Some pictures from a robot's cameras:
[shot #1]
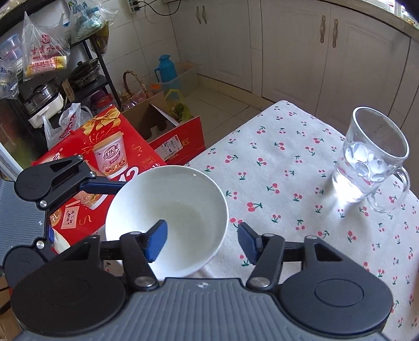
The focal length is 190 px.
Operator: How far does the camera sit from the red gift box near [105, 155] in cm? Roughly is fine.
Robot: Roughly 34 cm.
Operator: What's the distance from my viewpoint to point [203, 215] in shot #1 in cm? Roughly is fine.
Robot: Roughly 18 cm.
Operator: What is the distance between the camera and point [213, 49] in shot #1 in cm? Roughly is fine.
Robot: Roughly 114 cm.
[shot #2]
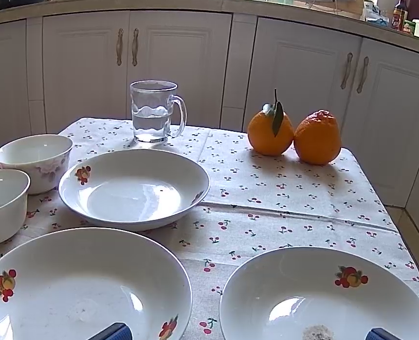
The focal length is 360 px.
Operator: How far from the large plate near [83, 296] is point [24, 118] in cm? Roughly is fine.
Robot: Roughly 140 cm.
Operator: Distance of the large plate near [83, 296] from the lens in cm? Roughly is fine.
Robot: Roughly 28 cm.
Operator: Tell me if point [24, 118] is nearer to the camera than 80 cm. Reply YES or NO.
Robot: NO.
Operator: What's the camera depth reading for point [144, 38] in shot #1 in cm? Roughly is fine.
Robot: Roughly 116 cm.
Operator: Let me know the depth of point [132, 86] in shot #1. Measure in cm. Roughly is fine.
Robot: Roughly 134 cm.
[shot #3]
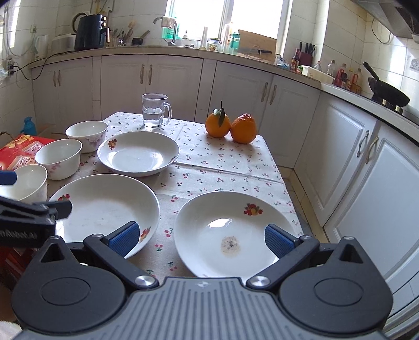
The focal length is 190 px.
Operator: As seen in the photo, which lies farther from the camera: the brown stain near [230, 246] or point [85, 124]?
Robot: Point [85, 124].
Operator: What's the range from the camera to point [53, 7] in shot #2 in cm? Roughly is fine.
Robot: Roughly 122 cm.
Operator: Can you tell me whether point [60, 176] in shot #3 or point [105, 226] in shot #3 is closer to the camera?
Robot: Point [105, 226] in shot #3.
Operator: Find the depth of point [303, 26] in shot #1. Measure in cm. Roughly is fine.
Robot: Roughly 60 cm.
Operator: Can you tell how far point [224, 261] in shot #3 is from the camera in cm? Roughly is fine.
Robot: Roughly 25 cm.
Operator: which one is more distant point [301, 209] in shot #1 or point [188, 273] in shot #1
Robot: Point [301, 209] in shot #1.
